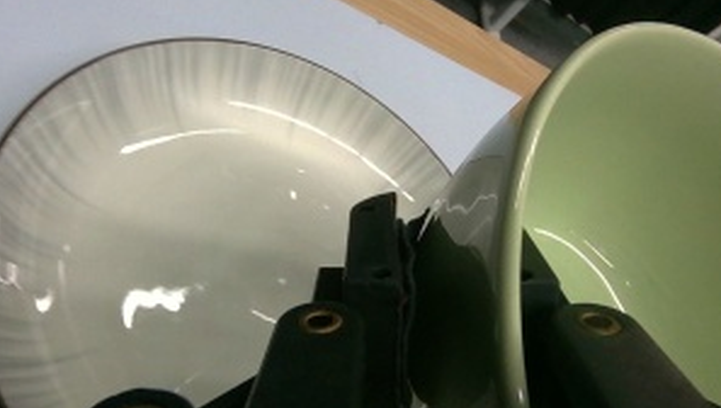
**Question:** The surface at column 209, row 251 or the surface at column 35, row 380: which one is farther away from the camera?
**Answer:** surface at column 209, row 251

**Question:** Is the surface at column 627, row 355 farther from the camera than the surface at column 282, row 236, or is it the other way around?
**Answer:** surface at column 282, row 236

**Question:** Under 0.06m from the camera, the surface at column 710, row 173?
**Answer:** no

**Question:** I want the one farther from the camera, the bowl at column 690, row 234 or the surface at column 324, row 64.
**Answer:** surface at column 324, row 64

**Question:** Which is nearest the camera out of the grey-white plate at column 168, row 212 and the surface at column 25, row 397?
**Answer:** surface at column 25, row 397

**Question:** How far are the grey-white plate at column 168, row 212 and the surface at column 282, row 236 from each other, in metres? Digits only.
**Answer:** 0.043

